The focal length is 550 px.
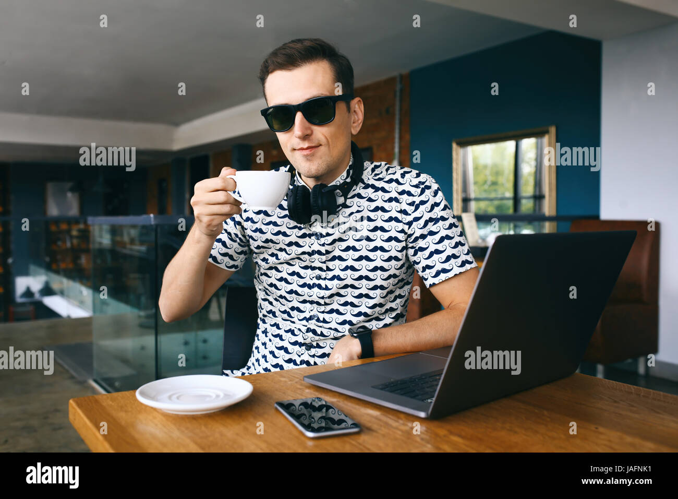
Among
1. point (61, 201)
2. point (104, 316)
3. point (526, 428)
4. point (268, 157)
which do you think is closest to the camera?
point (526, 428)

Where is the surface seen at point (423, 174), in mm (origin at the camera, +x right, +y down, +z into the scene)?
(214, -191, 1411)

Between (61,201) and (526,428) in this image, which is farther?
(61,201)

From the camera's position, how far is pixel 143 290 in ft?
10.5

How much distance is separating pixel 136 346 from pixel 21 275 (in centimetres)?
493

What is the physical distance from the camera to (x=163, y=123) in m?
10.2

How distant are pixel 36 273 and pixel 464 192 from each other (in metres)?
5.84

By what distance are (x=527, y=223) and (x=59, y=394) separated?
373 cm

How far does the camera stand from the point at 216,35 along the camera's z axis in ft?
16.7

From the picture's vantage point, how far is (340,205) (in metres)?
1.33

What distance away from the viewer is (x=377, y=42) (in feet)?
17.3

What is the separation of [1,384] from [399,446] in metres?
4.24

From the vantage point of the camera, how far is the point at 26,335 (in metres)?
5.67

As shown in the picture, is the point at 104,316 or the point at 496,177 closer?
the point at 104,316

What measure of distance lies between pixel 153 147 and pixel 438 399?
10.6m

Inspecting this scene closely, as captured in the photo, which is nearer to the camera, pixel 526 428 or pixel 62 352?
pixel 526 428

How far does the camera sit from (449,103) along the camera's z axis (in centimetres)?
595

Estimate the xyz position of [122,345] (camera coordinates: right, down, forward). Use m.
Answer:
(-1.35, 0.60, 3.47)

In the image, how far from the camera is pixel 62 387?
12.9 feet

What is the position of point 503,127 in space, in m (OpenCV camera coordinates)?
(1.61, -1.20, 5.42)

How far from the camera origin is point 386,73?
653 cm

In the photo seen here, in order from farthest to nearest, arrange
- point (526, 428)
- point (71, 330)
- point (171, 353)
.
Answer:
point (71, 330) > point (171, 353) > point (526, 428)
